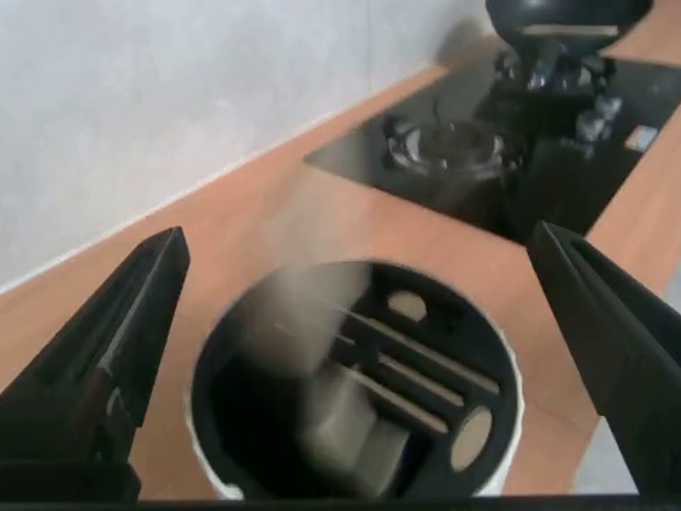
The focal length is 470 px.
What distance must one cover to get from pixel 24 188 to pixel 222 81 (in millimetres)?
327

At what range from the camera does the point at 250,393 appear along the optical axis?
201mm

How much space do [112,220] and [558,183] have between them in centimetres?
65.0

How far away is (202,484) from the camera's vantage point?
358 millimetres

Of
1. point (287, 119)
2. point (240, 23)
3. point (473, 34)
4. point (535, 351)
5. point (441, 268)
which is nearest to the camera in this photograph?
point (535, 351)

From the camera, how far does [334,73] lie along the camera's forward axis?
93.1cm

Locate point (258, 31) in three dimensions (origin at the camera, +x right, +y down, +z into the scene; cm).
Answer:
(-13.1, -36.1, 74.3)

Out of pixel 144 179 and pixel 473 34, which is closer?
pixel 144 179

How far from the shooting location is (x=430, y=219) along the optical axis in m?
0.66

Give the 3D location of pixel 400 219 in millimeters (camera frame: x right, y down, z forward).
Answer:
(86, -51, 661)

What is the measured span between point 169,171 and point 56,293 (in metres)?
0.25

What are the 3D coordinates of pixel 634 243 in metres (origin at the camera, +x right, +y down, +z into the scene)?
(0.346, -0.014, 0.547)

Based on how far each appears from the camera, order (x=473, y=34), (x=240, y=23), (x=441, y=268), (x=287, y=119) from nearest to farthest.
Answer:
(x=441, y=268) < (x=240, y=23) < (x=287, y=119) < (x=473, y=34)

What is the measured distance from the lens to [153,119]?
659 mm

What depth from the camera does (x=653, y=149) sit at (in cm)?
71.6

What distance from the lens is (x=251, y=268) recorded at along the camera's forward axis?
577mm

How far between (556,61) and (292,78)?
0.48m

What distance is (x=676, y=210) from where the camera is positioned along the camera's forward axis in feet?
1.97

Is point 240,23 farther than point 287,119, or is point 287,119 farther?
point 287,119

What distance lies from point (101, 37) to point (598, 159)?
2.345ft

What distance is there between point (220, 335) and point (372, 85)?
93.5 centimetres

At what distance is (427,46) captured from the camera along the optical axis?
116.2cm

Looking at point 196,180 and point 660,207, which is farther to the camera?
point 196,180
